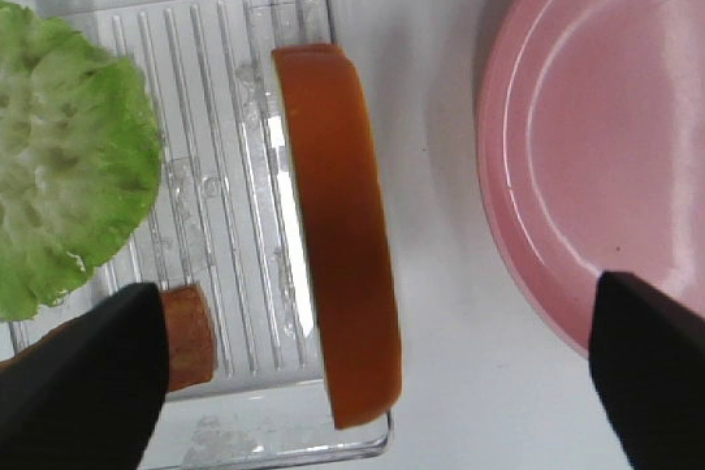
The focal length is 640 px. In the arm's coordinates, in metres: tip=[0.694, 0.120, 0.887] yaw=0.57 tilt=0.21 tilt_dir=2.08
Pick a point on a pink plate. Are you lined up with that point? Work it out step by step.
Pink plate: pixel (635, 107)
Going straight down, the gripper lands at: (371, 278)
Gap right in the picture ≈ 0.113 m
Gap up in the picture ≈ 0.031 m
Picture right, in the arm's axes = (cos(yaw), sin(yaw)) = (cos(0.57), sin(0.57)) = (0.842, 0.540)
Picture up, in the arm's axes = (-sin(yaw), cos(yaw)) = (-0.540, 0.842)
Move = gap right × picture right + gap up × picture up = 0.113 × (0.842, 0.540) + 0.031 × (-0.540, 0.842) = (0.078, 0.087) m
New position = tip + move = (0.694, 0.120) + (0.078, 0.087) = (0.772, 0.207) m
Length of the move = √(0.078² + 0.087²) = 0.117 m
Lined up (within 0.02 m)? 0.117 ≥ 0.02, so no
